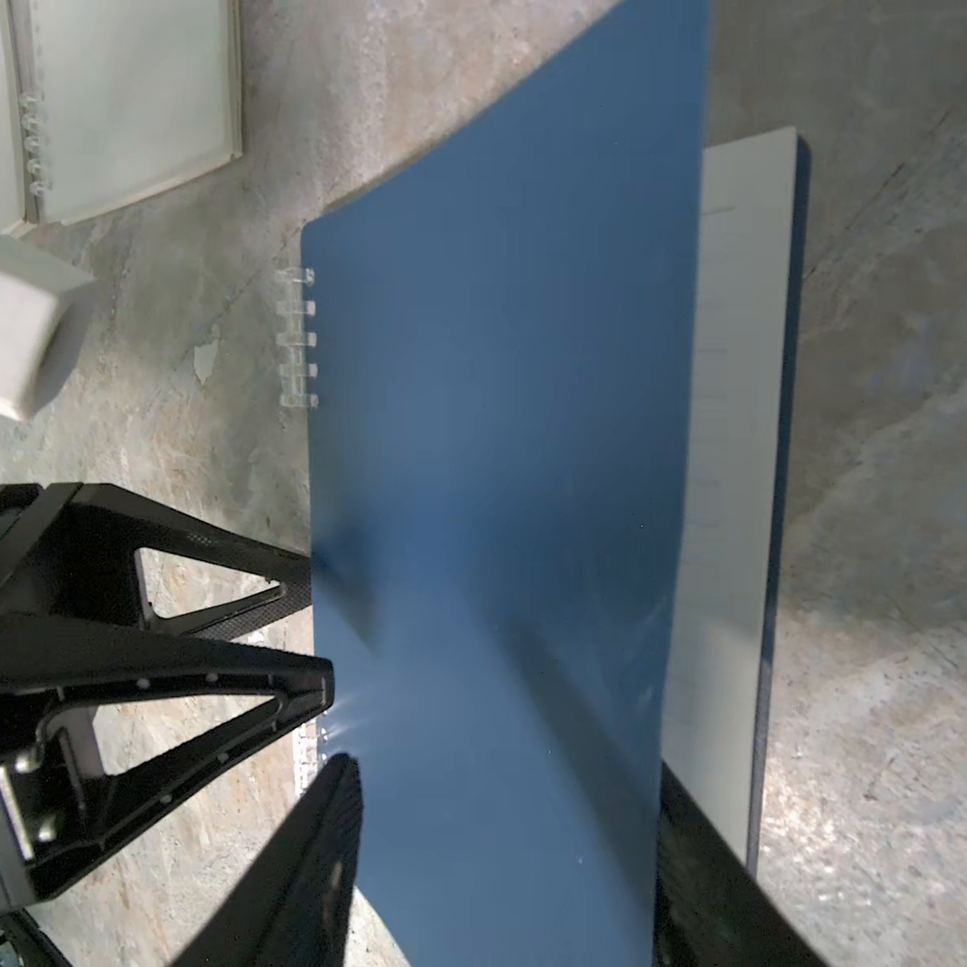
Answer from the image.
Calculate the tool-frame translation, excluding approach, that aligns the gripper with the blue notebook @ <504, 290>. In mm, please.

5mm to the right; 67mm up.

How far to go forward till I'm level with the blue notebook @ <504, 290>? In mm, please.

About 72mm.

